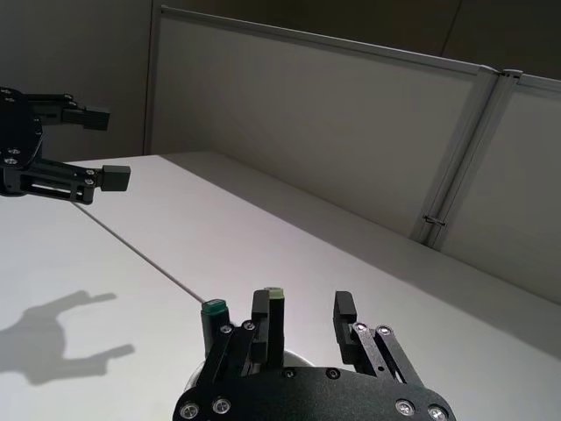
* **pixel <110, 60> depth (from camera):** 138.5 centimetres.
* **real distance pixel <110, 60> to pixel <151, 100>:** 36.7 centimetres.
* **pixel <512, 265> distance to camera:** 69.0 centimetres.
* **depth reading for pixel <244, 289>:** 49.1 centimetres.
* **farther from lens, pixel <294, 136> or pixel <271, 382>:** Pixel <294, 136>.
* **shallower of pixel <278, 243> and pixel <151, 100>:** Pixel <278, 243>.
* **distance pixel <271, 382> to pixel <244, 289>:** 38.8 centimetres.
